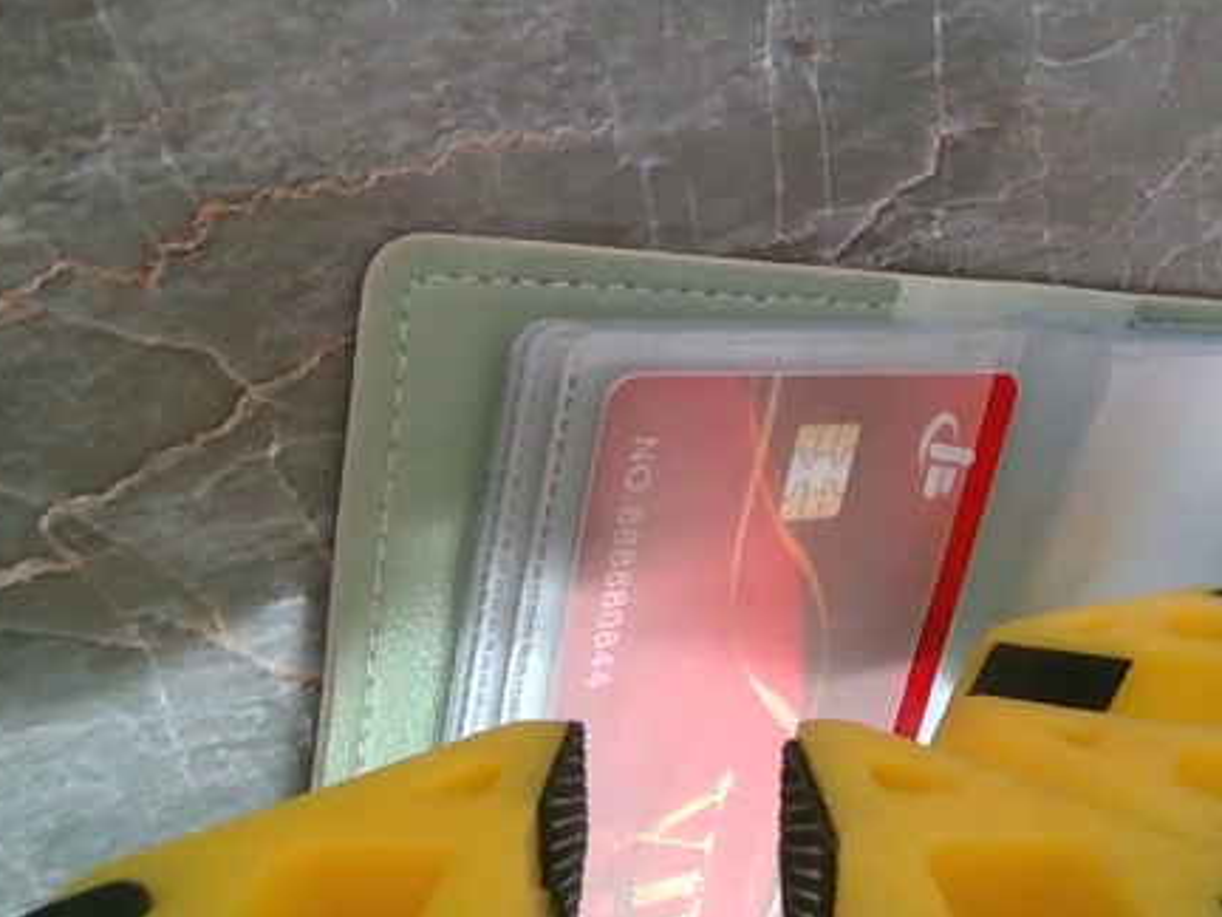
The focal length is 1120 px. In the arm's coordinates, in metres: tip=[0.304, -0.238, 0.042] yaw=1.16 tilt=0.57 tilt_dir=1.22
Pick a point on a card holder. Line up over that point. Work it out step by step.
Card holder: pixel (445, 298)
Spot straight below the gripper: (579, 651)
Gap right in the picture ≈ -0.007 m
Gap up in the picture ≈ 0.035 m
Picture right, in the arm's axes = (cos(yaw), sin(yaw)) = (cos(1.16), sin(1.16)) = (0.399, 0.917)
Picture up, in the arm's axes = (-sin(yaw), cos(yaw)) = (-0.917, 0.399)
Move = gap right × picture right + gap up × picture up = -0.007 × (0.399, 0.917) + 0.035 × (-0.917, 0.399) = (-0.035, 0.008) m
Goal = tip + move = (0.304, -0.238) + (-0.035, 0.008) = (0.269, -0.230) m
Distance to move = √((-0.035)² + 0.008²) = 0.036 m
Lined up before moving (within 0.02 m)? 0.036 ≥ 0.02, so no
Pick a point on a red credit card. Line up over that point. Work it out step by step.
Red credit card: pixel (779, 525)
Spot straight below the gripper: (579, 651)
Gap right in the picture ≈ 0.023 m
Gap up in the picture ≈ 0.007 m
Picture right, in the arm's axes = (cos(yaw), sin(yaw)) = (cos(1.16), sin(1.16)) = (0.399, 0.917)
Picture up, in the arm's axes = (-sin(yaw), cos(yaw)) = (-0.917, 0.399)
Move = gap right × picture right + gap up × picture up = 0.023 × (0.399, 0.917) + 0.007 × (-0.917, 0.399) = (0.003, 0.024) m
Goal = tip + move = (0.304, -0.238) + (0.003, 0.024) = (0.307, -0.214) m
Distance to move = √(0.003² + 0.024²) = 0.024 m
Lined up before moving (within 0.02 m)? 0.024 ≥ 0.02, so no
